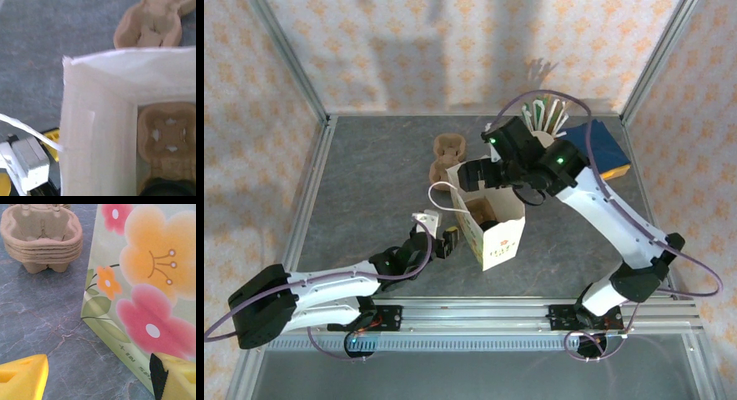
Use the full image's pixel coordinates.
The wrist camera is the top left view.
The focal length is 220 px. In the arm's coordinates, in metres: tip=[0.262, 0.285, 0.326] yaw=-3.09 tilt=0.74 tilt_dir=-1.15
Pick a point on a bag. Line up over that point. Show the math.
Bag: pixel (100, 155)
Where the gripper would land: (174, 160)
Offset right in the picture ≈ -0.062 m
Offset up in the picture ≈ 0.011 m
Picture right, in the arm's axes = (cos(yaw), sin(yaw)) = (cos(-3.09), sin(-3.09)) = (-0.999, -0.052)
Picture up, in the arm's axes = (-sin(yaw), cos(yaw)) = (0.052, -0.999)
Move = offset right × picture right + offset up × picture up = -0.062 × (-0.999, -0.052) + 0.011 × (0.052, -0.999) = (0.063, -0.008) m
Goal = tip + move = (0.262, 0.285) + (0.063, -0.008) = (0.325, 0.277) m
Length of the move = √(0.063² + (-0.008)²) = 0.064 m
Lined up to begin with (within 0.02 m)? 0.064 ≥ 0.02, so no
